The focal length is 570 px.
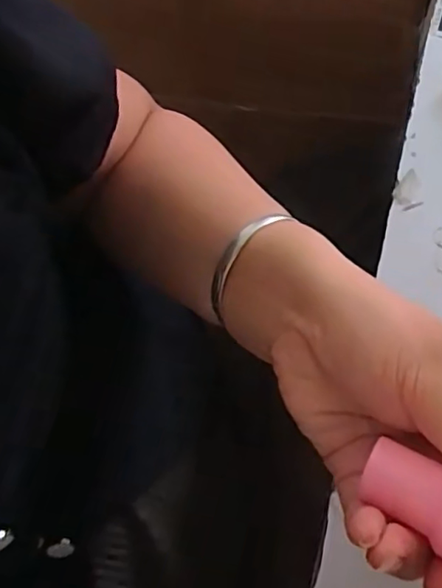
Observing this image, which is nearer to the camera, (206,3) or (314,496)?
(314,496)

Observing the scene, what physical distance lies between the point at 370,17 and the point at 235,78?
0.17m

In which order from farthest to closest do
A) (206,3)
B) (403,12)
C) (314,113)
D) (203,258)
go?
(314,113), (206,3), (403,12), (203,258)

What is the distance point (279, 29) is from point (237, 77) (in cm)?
8.3

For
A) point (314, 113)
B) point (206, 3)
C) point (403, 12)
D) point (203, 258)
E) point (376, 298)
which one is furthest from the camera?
point (314, 113)

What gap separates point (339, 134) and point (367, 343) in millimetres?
458

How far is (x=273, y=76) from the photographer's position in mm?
574

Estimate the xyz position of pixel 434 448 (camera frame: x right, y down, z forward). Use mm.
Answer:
(76, 54, 207)

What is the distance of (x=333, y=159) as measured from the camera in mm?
653

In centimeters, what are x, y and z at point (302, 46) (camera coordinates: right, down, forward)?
(7.8, -24.4, 53.1)

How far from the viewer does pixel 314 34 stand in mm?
513

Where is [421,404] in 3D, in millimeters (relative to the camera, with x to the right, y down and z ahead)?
(71, 39, 204)

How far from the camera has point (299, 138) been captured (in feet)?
2.11

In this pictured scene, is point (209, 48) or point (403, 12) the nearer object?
point (403, 12)

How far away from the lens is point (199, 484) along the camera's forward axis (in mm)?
396

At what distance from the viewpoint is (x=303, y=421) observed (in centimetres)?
24.8

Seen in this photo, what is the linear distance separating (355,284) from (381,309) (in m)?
0.02

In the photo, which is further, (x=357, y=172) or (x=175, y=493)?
(x=357, y=172)

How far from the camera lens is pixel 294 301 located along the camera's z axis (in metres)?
0.25

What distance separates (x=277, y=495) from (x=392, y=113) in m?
0.39

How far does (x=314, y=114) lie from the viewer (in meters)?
0.61

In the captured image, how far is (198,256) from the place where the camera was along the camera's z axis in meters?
0.31

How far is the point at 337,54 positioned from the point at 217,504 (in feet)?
1.32
